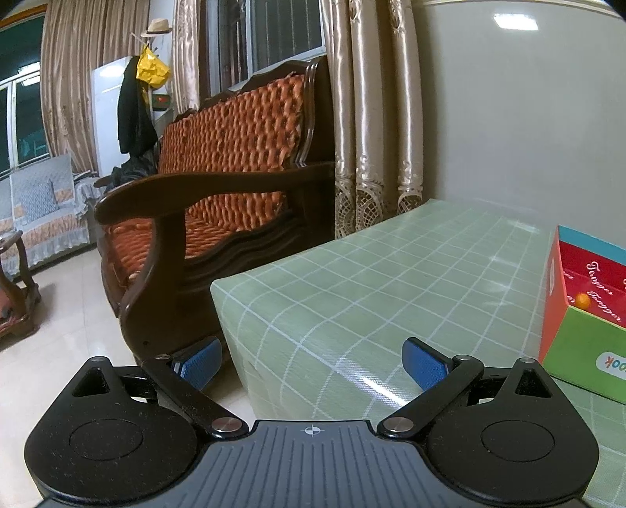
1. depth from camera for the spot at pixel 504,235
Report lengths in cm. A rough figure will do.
41 centimeters
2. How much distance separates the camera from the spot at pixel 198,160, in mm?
1199 millimeters
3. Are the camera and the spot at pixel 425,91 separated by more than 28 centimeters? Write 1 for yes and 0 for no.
1
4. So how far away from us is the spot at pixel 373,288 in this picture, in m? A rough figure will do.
0.28 meters
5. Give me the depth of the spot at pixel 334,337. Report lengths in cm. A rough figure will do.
22 centimeters
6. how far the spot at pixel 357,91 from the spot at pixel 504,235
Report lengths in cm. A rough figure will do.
43 centimeters
